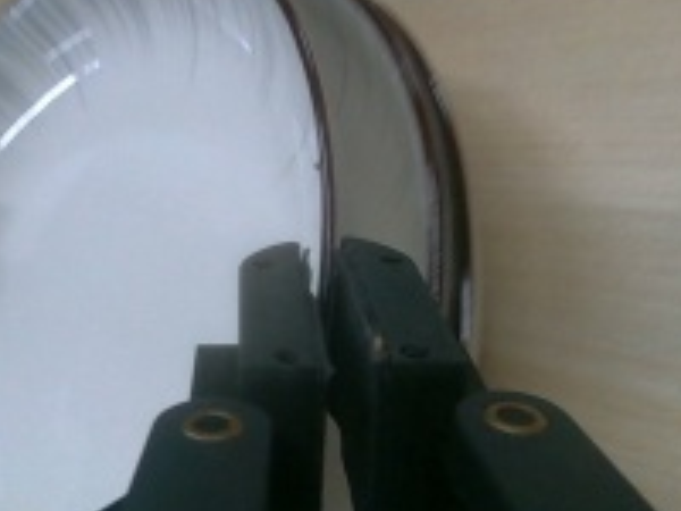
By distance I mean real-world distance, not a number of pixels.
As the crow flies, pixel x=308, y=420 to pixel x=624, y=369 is 7.2 centimetres.
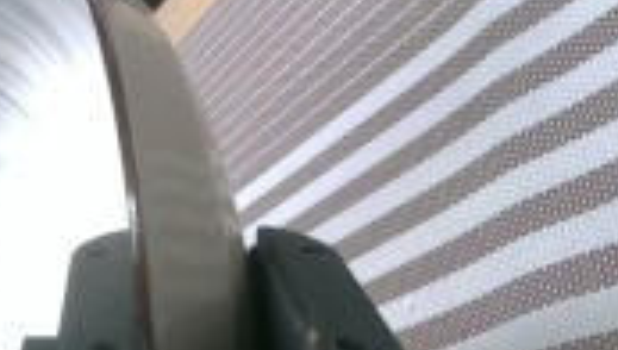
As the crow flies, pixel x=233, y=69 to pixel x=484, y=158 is 19.9 centimetres.
